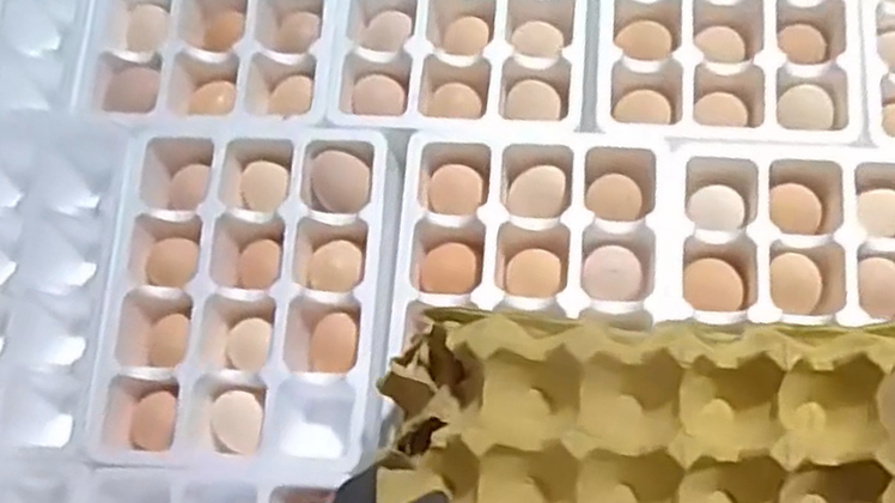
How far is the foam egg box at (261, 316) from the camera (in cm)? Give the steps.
Edge pixels: (243, 136), (243, 460)
Real size ≈ 23.0 cm
Size in the image = 460 − 136 = 324 px
Focal length ≈ 830 px
Depth = focal length × real size ÷ size in the image = 830 × 23.0 ÷ 324 = 58.9 cm
